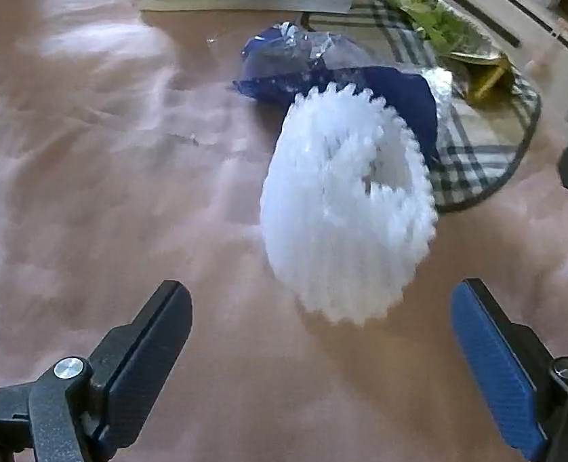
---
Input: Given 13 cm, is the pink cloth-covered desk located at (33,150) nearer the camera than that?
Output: No
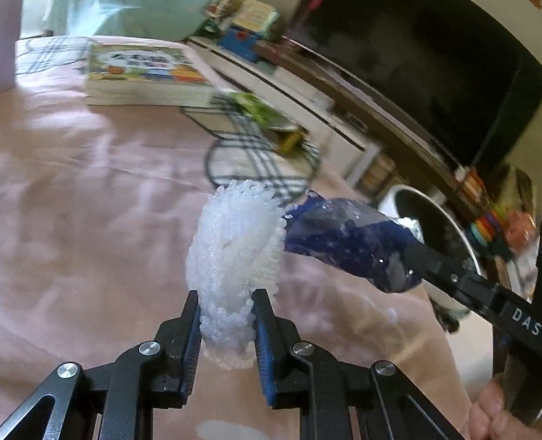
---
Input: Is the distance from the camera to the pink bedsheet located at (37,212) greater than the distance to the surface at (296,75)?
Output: No
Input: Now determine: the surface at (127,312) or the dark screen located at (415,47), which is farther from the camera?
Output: The dark screen located at (415,47)
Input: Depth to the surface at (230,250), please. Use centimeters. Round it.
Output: 10 cm
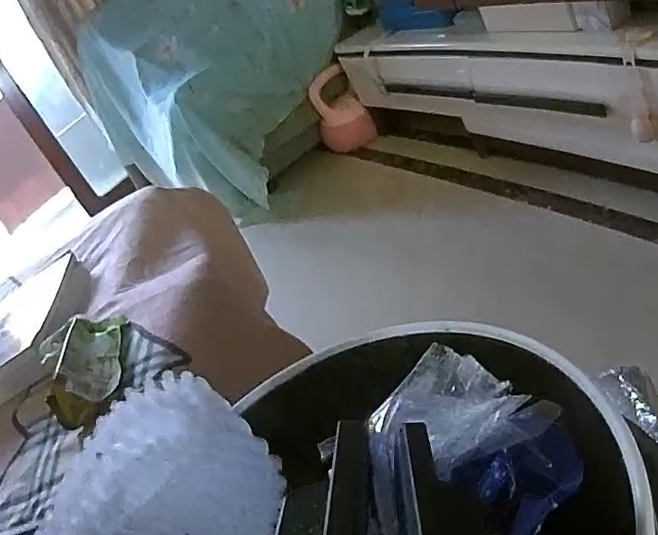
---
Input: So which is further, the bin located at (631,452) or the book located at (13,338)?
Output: The book
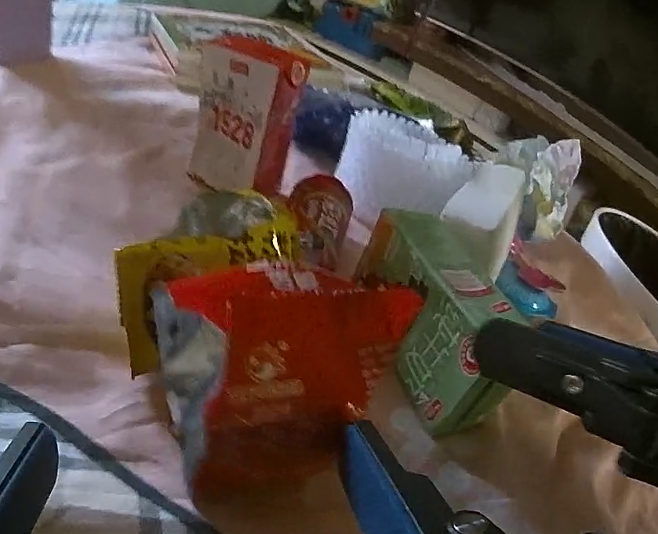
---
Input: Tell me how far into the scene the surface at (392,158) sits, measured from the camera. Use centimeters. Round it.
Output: 25 cm
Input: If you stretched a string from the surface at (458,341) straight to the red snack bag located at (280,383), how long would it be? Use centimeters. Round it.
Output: 8 cm
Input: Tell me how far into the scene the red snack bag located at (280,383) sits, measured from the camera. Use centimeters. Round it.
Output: 12 cm
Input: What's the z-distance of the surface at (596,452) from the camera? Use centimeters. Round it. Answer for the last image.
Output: 20 cm
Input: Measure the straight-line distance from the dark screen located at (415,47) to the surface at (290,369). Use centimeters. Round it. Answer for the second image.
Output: 132 cm
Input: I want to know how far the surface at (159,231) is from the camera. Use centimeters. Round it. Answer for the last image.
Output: 22 cm
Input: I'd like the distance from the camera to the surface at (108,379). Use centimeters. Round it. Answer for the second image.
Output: 6 cm
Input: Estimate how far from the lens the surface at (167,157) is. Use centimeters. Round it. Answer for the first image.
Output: 18 cm
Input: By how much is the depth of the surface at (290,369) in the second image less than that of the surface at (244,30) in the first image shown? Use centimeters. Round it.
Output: 17 cm
